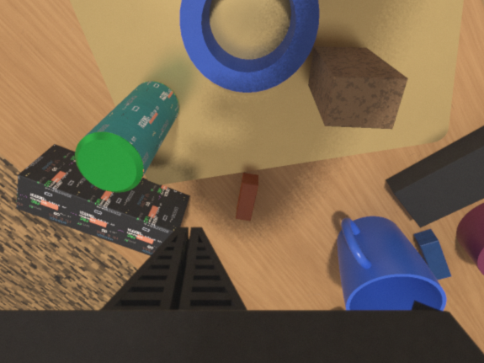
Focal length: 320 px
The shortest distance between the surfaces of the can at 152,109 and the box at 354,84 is 137 millimeters.
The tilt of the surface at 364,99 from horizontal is 0°.
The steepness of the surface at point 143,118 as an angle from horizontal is 90°.
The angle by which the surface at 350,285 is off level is 88°.
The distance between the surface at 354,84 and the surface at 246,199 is 198 millimeters.
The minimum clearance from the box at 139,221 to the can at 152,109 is 76 millimeters.
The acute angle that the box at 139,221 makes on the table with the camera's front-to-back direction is 71°.
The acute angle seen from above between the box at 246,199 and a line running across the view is 81°.
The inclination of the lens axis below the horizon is 56°.
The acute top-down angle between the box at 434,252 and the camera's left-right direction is 61°.
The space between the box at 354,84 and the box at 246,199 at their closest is 120 millimeters.
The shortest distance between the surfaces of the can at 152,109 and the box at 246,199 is 103 millimeters.
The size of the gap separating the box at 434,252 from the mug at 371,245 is 12 millimeters.
